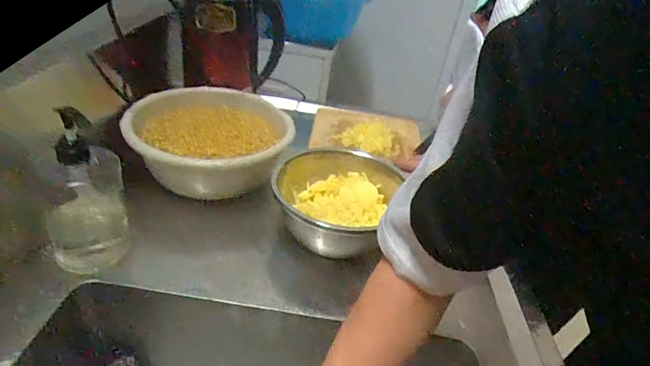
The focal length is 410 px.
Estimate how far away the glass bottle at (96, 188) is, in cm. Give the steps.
Endpoints: (77, 109), (77, 274)
Physical size: about 20.2 cm
Size in pixels = 274 - 109 = 165 px
Distance = focal length * physical size / size in pixels = 410 * 20.2 / 165 = 50.2 cm
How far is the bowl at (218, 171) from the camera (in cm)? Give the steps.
Endpoints: (118, 124), (285, 151)
Physical size: about 29.7 cm
Size in pixels = sqrt((285 - 118)^2 + (151 - 124)^2) = 169 px
Distance = focal length * physical size / size in pixels = 410 * 29.7 / 169 = 72.1 cm
